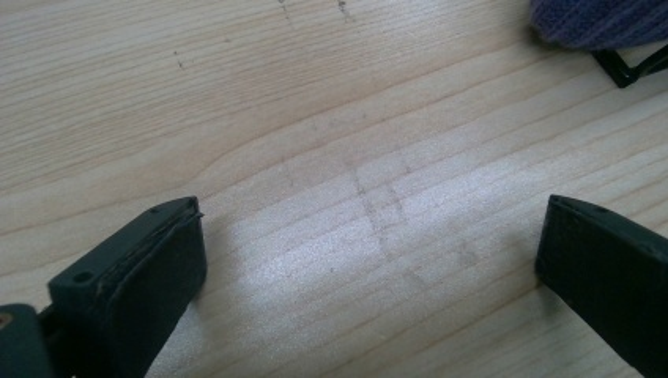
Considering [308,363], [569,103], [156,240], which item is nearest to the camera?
[156,240]

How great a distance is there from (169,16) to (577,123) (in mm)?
152

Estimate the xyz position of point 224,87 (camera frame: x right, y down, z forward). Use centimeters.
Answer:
(-3.9, -3.6, 12.0)

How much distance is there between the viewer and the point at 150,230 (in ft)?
0.223

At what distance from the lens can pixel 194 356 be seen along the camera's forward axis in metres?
0.094

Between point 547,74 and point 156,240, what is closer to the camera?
point 156,240

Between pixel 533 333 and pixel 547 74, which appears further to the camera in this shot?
pixel 547 74

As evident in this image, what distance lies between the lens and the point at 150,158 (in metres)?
0.112

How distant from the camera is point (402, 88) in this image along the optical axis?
4.68 inches

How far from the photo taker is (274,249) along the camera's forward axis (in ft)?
0.336

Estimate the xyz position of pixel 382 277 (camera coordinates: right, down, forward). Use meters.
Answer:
(0.014, 0.026, 0.099)

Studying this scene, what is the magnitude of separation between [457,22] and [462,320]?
105 mm

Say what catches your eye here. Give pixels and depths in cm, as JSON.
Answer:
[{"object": "purple knit", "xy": [599, 19], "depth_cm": 10.1}]

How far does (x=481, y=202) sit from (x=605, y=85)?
0.064 meters

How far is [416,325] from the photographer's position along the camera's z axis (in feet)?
0.311

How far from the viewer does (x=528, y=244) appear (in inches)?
3.96

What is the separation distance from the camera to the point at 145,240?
0.066 m

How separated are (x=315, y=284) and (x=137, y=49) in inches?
4.25
